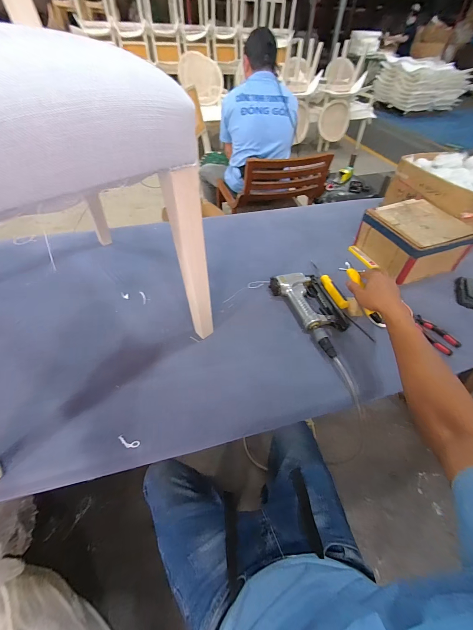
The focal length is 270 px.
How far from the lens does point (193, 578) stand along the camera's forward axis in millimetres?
526

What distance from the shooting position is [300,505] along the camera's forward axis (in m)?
0.582

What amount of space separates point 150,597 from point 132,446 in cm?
78.6

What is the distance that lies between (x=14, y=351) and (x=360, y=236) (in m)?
0.956

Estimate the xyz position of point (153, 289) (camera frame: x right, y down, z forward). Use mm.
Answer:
(-223, -74, 724)

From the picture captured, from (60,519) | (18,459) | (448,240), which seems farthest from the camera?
(60,519)

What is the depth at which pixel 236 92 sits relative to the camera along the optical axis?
1449 millimetres

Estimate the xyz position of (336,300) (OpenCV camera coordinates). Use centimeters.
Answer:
(25.6, -4.2, 67.6)

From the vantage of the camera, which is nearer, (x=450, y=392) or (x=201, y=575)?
(x=450, y=392)

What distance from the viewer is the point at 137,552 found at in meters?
0.966

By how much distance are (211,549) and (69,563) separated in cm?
75.0

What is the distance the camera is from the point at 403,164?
0.860m

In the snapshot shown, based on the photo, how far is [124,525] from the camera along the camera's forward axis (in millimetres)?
1018

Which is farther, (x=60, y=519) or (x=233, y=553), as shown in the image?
(x=60, y=519)

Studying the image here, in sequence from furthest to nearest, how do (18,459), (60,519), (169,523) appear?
(60,519) > (169,523) > (18,459)

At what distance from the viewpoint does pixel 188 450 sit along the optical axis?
0.488 metres

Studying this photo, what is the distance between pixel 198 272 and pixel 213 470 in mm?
1081

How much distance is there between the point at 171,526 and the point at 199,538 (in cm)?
6.9

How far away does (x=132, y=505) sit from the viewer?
41.46 inches

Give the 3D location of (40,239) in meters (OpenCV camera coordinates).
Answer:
(-0.636, -0.253, 0.881)

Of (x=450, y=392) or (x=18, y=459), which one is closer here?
(x=450, y=392)

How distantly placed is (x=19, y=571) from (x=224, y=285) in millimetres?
826

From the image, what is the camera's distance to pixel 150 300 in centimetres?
69.6
